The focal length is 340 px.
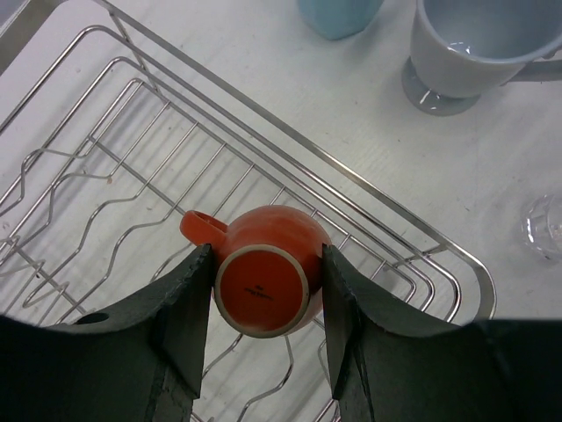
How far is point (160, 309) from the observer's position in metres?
0.082

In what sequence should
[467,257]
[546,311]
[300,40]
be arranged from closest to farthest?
1. [467,257]
2. [546,311]
3. [300,40]

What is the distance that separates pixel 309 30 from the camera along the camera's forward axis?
30.1 cm

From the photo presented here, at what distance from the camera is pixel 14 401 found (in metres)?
0.039

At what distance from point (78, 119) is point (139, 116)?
0.061 m

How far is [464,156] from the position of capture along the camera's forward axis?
10.56 inches

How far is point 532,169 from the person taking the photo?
260mm

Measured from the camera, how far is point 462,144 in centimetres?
27.0

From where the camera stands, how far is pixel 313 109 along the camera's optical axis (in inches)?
11.40

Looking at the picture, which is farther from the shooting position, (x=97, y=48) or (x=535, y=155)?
(x=97, y=48)

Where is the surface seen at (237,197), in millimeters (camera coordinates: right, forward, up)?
(-41, 286, 14)

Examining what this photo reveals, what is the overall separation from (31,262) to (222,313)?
0.858 ft

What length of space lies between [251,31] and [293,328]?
0.904 ft

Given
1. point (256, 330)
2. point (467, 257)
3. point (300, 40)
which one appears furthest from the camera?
point (300, 40)

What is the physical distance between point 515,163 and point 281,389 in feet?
0.822

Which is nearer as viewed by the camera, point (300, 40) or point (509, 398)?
point (509, 398)

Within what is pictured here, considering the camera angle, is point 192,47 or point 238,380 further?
point 192,47

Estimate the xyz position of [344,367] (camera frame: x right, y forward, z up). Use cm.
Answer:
(1.7, 9.7, -4.4)

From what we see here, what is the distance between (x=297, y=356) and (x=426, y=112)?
0.721 ft

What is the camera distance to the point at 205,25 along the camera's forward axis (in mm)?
314

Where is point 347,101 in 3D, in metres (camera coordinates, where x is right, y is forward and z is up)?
(0.051, 0.287, 0.094)

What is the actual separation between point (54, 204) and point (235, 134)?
0.179 meters

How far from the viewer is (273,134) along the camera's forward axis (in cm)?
29.0
